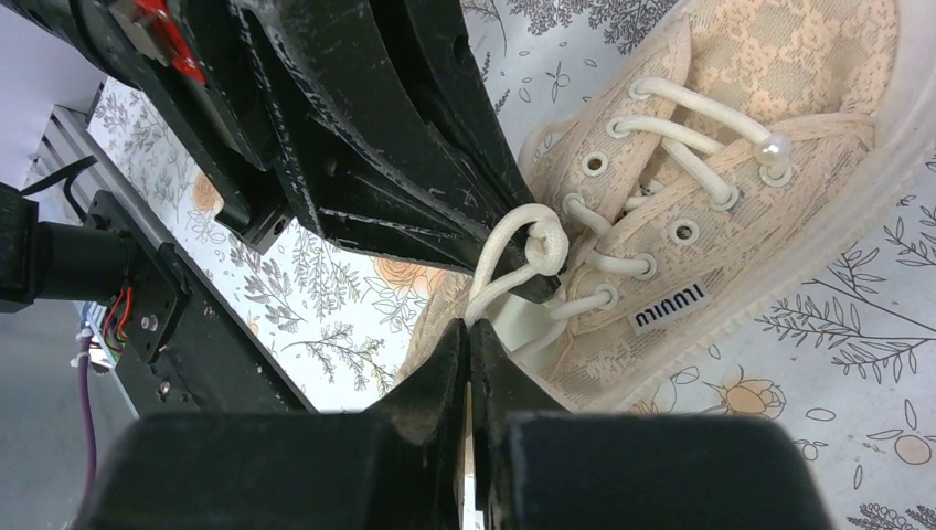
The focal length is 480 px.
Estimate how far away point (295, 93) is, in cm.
10.1
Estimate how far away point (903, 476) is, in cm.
15.7
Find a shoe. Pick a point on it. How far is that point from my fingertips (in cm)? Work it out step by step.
Where the fingertips would meet: at (469, 329), depth ≈ 14.9 cm
Shoe: at (723, 170), depth ≈ 14.4 cm
Forward = object depth − fingertip depth = 14.4 − 14.9 = -0.5 cm
Right of the fingertips ≈ 7.7 cm
Down from the fingertips ≈ -4.8 cm
Total distance = √(forward² + right² + down²) = √((-0.5)² + 7.7² + (-4.8)²) = 9.1 cm
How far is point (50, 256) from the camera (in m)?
0.362
